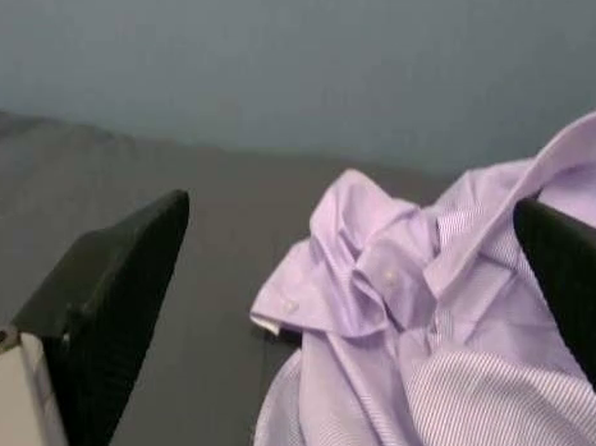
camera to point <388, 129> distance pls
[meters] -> 0.642 m
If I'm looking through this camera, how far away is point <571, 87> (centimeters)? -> 60.6 cm
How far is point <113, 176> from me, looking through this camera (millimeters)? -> 520 mm
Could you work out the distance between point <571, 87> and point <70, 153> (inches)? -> 28.3 in
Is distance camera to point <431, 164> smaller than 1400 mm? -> yes
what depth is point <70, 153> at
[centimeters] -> 55.2 cm
